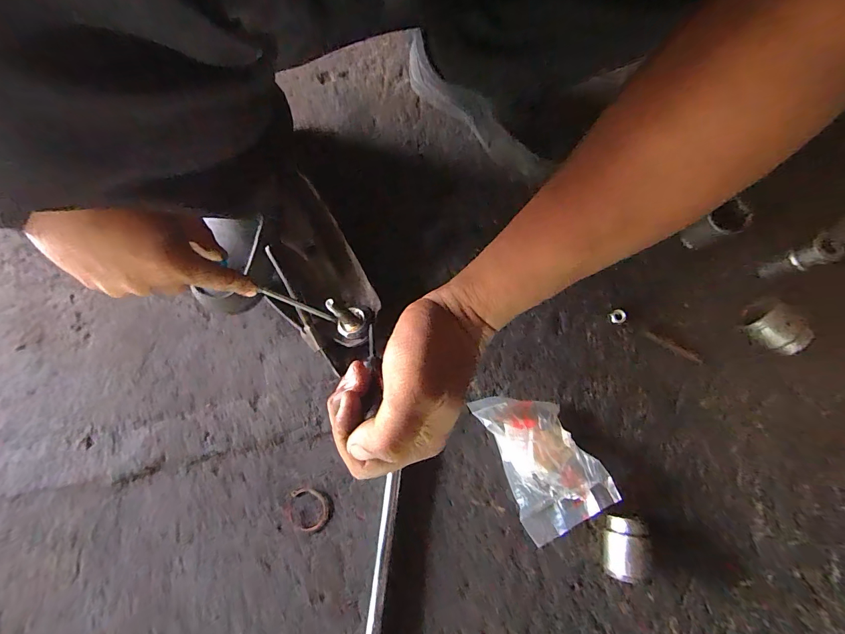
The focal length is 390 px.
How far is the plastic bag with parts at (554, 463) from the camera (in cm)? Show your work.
Endpoints: (490, 396), (568, 532)
True size ≈ 17.7 cm
Size in pixels = √((568 − 490)² + (532 − 396)²) = 157 px
Depth = focal length × true size / size in pixels = 390 × 17.7 / 157 = 44.0 cm
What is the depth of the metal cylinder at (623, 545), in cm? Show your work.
Endpoints: (635, 515), (635, 585)
True size ≈ 7.5 cm
Size in pixels = 585 − 515 = 70 px
Depth = focal length × true size / size in pixels = 390 × 7.5 / 70 = 41.8 cm
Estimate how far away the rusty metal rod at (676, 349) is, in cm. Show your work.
Endpoints: (645, 331), (702, 362)
True size ≈ 8.4 cm
Size in pixels = √((702 − 645)² + (362 − 331)²) = 65 px
Depth = focal length × true size / size in pixels = 390 × 8.4 / 65 = 50.4 cm
